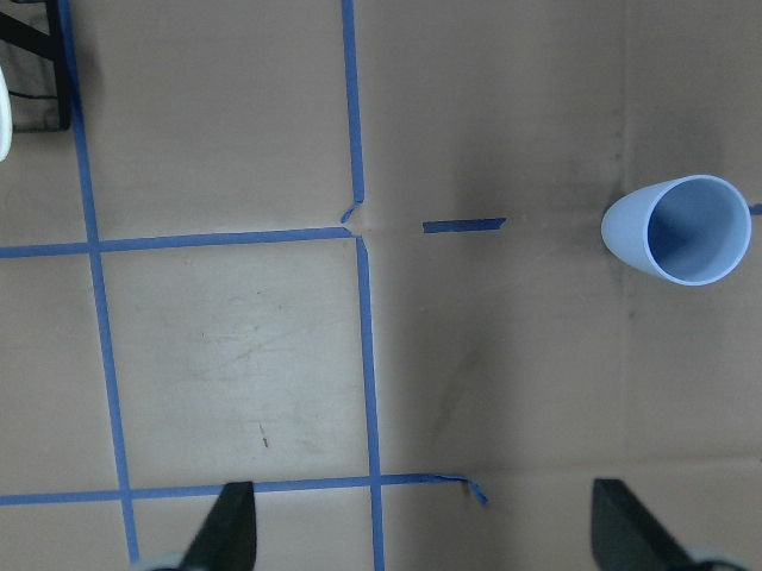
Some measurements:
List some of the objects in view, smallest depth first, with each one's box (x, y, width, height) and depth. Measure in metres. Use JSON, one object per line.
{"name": "white plate", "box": [0, 68, 12, 93], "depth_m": 0.377}
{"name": "black metal rack", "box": [0, 0, 71, 131], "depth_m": 0.441}
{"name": "light blue cup", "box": [601, 175, 150, 111], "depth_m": 0.452}

